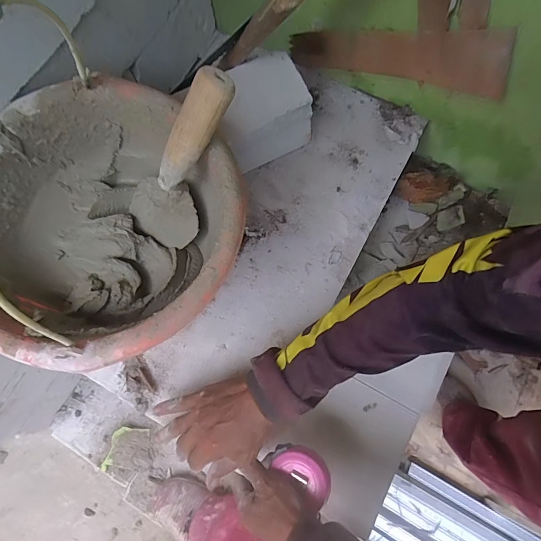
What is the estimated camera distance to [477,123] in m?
0.540

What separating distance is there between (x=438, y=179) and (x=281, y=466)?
50.3 centimetres

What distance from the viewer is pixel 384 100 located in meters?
0.577

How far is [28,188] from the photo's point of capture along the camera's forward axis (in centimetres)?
40.7

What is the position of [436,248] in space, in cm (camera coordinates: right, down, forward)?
(29.0, -3.9, 61.6)

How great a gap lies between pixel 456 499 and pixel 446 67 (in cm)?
110.6

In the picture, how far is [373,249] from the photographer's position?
62.2 centimetres

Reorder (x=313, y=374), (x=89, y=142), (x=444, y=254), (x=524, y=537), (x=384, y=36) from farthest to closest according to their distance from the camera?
(x=524, y=537) > (x=384, y=36) > (x=89, y=142) > (x=313, y=374) > (x=444, y=254)

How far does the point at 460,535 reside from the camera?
986 mm

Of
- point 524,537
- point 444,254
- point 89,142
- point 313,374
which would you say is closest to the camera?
point 444,254

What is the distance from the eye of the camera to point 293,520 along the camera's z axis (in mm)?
376

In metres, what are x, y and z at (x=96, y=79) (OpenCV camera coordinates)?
(-0.174, -0.191, 0.352)

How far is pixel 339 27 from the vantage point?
511 millimetres

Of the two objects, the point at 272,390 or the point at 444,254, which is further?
the point at 272,390

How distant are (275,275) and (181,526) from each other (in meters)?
0.515

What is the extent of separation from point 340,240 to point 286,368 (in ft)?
0.731

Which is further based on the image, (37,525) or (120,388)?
(37,525)

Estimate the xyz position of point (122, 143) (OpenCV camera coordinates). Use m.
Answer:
(-0.175, -0.150, 0.417)

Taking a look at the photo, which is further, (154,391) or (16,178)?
(154,391)

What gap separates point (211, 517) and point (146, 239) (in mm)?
524

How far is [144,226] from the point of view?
0.451m

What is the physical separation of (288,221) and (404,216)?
23.8 cm

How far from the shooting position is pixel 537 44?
0.418m
